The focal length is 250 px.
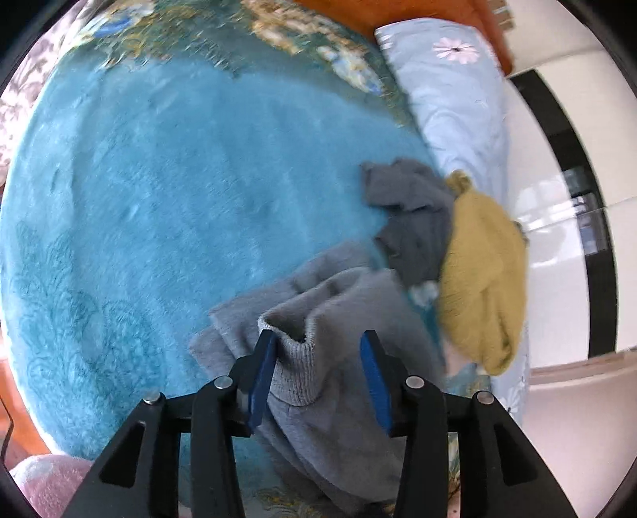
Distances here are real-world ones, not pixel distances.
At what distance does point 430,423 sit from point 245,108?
284 mm

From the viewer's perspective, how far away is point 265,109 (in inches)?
8.76

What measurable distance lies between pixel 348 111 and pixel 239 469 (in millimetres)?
467

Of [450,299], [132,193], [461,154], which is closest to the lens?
[132,193]

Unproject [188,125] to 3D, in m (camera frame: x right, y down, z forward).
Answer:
(-0.113, -0.131, 0.164)

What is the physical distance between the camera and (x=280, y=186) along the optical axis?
0.706ft

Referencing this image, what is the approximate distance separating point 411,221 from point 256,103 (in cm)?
23.9

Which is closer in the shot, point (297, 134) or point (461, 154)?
point (297, 134)

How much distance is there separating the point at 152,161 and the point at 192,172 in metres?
0.04

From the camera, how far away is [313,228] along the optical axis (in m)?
0.23

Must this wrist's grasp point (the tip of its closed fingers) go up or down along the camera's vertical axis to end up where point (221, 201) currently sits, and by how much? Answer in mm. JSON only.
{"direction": "up", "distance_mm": 91}

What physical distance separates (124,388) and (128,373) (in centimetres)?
1.1

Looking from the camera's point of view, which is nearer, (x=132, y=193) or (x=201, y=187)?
(x=132, y=193)

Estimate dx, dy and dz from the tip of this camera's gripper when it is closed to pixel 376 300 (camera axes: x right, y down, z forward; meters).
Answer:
(0.039, -0.017, 0.028)

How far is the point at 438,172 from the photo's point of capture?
0.52 metres

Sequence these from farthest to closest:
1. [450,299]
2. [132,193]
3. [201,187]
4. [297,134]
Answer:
[450,299] → [297,134] → [201,187] → [132,193]

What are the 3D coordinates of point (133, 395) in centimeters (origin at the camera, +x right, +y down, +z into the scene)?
(-11.6, 7.6, 10.7)

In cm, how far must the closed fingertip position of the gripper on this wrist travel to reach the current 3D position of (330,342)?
1.0

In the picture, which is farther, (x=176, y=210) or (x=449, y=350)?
(x=449, y=350)

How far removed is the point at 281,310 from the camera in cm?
14.2

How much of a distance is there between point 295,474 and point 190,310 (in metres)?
0.16

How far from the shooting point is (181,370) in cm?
13.3

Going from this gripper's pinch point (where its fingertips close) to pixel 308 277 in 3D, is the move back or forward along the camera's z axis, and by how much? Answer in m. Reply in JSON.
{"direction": "forward", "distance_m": 0.060}

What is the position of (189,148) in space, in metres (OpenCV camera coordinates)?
(-0.106, -0.103, 0.163)

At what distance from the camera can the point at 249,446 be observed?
0.469 feet

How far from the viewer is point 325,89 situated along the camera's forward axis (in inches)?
12.13

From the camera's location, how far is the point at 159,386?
12.0 centimetres
